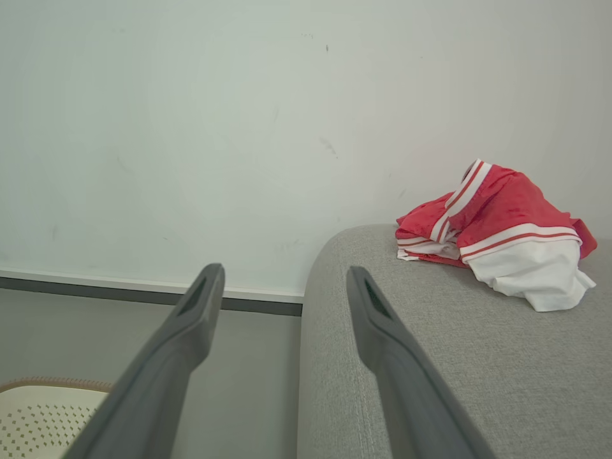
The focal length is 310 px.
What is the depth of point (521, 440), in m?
0.202
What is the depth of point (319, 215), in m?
0.681
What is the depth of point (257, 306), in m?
0.810
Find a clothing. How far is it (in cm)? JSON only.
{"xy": [493, 223], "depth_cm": 31.9}
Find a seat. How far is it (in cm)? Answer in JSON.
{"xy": [455, 357], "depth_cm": 26.6}
